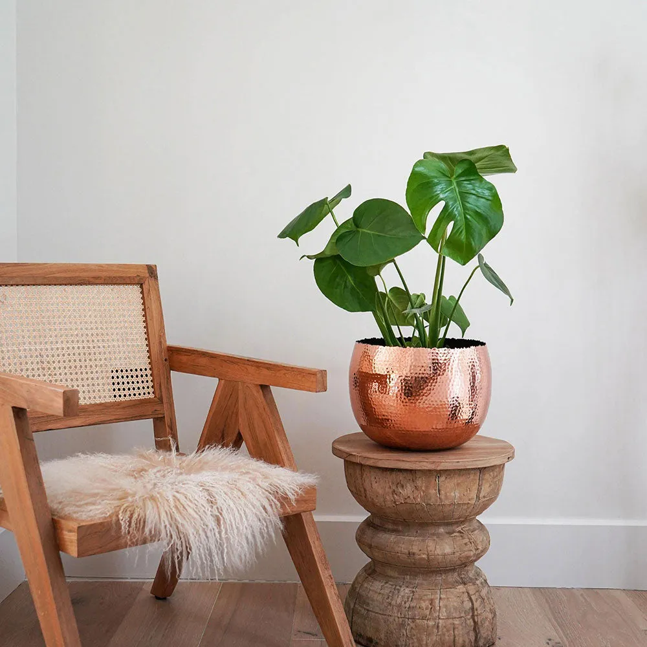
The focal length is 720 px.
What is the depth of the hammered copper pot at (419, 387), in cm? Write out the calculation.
Edges: (349, 393), (491, 393)
Actual size ≈ 29.1 cm
Size in pixels = 491 − 349 = 142 px
Depth = focal length × actual size ÷ size in pixels = 720 × 29.1 ÷ 142 = 147.5 cm
